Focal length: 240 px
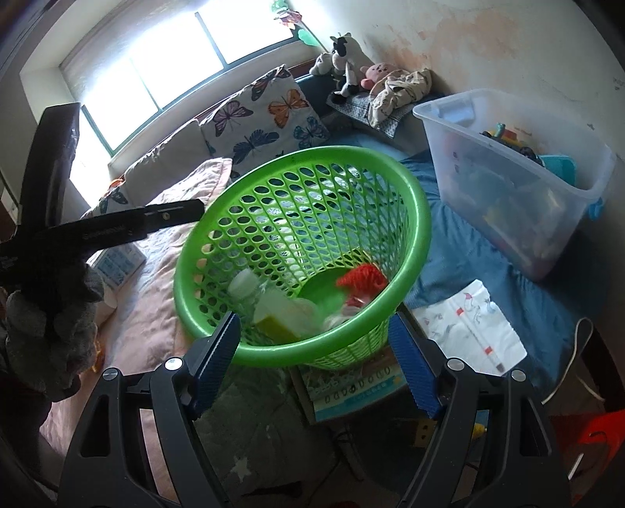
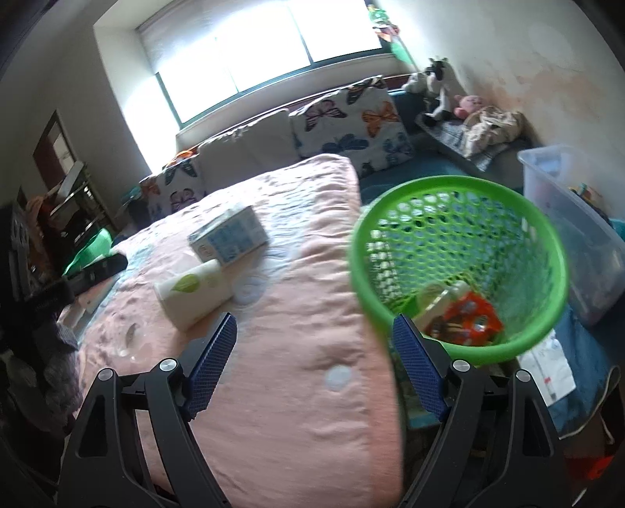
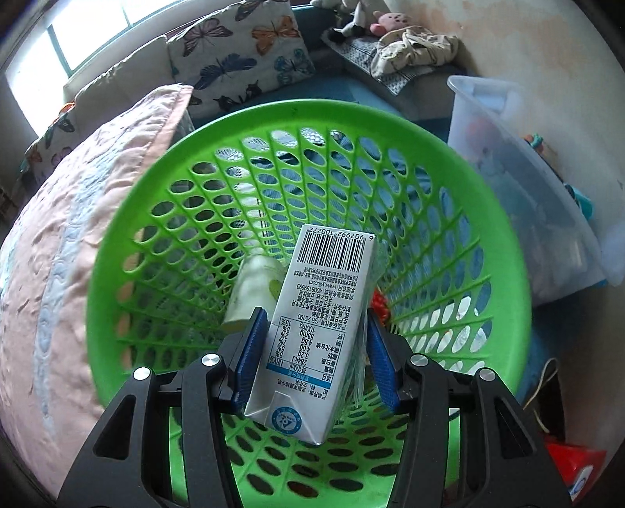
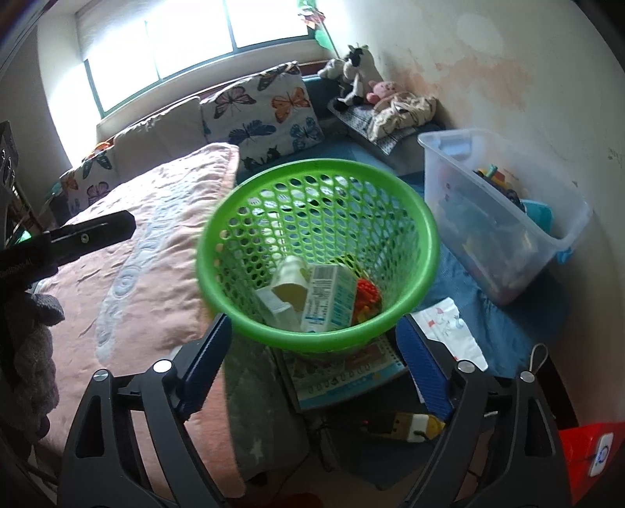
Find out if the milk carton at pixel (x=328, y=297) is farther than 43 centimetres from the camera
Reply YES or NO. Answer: NO
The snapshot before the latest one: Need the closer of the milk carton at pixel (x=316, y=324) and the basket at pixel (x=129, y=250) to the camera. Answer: the milk carton
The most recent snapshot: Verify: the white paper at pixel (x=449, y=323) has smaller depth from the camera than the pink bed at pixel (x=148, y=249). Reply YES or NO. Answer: NO
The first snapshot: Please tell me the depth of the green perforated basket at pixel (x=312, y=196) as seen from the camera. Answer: 35.6 centimetres
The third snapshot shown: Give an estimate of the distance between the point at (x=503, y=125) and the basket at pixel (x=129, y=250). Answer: 45.2 centimetres
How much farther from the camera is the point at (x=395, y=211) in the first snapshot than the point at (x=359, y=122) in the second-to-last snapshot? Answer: 9.6 centimetres
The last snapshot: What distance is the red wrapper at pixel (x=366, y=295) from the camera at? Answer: 37.8 centimetres
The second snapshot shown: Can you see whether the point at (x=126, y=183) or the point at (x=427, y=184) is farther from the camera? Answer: the point at (x=126, y=183)
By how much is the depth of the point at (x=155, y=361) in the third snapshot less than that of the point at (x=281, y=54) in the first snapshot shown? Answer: 129.4 centimetres
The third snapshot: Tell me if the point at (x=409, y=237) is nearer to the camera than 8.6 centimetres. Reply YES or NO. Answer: NO
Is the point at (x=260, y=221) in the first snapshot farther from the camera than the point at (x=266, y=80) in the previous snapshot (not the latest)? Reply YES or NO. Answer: NO
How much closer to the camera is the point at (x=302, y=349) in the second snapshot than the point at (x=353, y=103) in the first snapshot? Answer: 77.2 centimetres
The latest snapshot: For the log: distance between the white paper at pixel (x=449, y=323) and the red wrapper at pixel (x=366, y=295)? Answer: 22.5 centimetres
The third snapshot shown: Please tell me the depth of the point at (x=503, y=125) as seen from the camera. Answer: 22.9 centimetres
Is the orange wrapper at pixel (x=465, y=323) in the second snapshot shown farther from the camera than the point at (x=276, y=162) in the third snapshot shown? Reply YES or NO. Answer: YES
